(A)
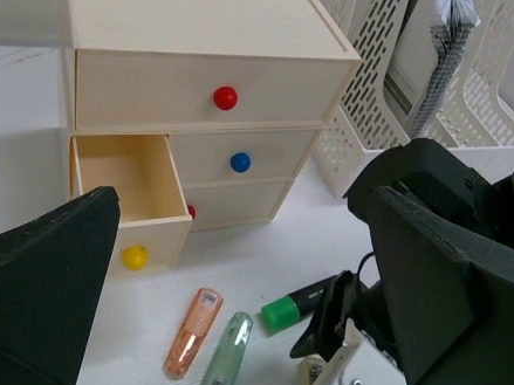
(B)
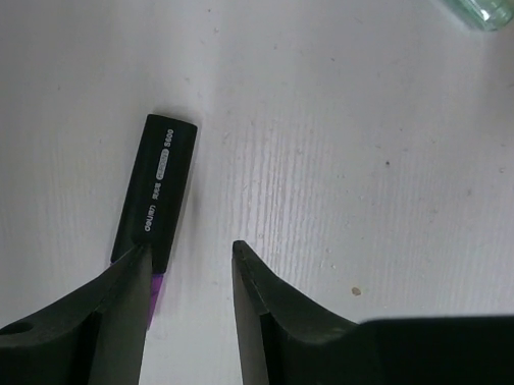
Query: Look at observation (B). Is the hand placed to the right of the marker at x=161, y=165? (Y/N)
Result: Y
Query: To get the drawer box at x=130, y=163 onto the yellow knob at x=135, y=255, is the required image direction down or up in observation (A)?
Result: down
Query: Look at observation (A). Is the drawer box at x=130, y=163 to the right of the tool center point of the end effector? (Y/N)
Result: N
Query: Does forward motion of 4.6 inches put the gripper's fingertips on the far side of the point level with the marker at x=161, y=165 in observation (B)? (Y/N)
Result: Y
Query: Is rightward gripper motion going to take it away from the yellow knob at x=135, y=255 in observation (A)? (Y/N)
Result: Y
